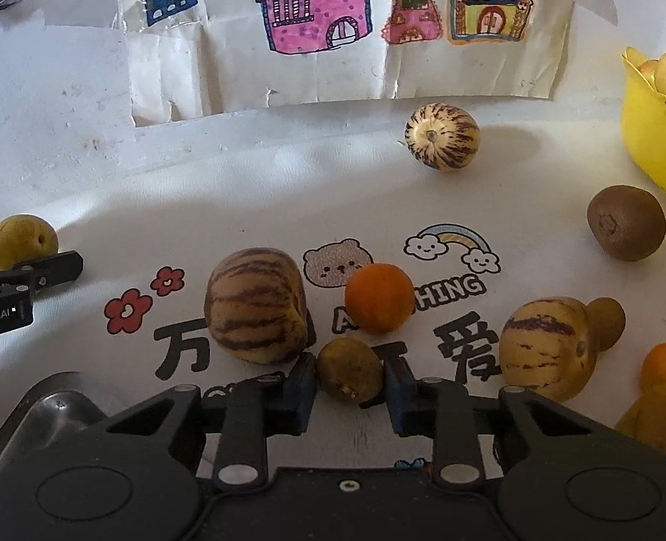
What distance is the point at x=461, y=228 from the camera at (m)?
0.228
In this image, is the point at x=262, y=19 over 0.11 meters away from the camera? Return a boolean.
True
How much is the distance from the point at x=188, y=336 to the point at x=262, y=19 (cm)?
20.8
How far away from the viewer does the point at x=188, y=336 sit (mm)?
184
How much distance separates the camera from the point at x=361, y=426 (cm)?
15.5
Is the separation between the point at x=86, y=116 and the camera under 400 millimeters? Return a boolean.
True
